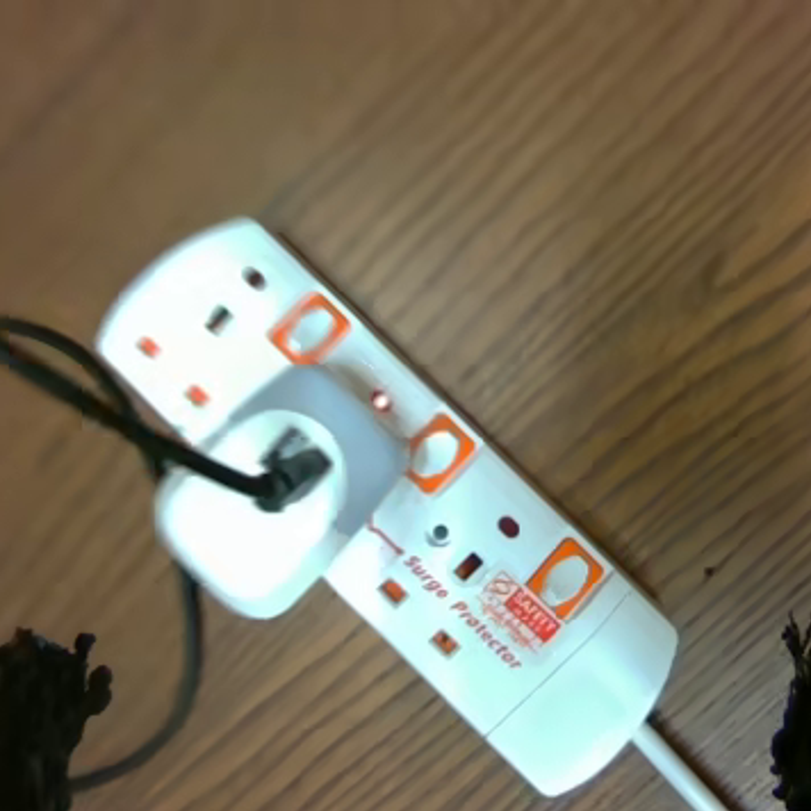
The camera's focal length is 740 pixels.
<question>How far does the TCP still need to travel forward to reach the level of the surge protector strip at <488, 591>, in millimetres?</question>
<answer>roughly 108 millimetres</answer>
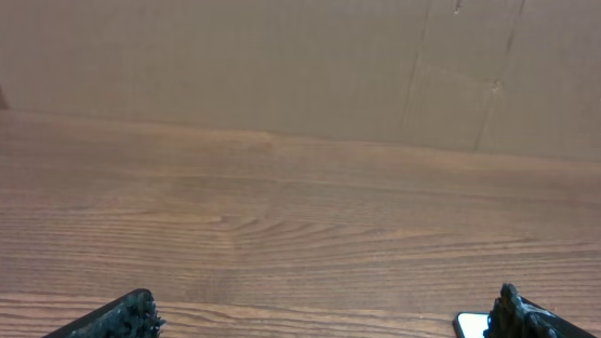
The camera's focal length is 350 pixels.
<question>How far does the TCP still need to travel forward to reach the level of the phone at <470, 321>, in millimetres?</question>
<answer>roughly 147 millimetres</answer>
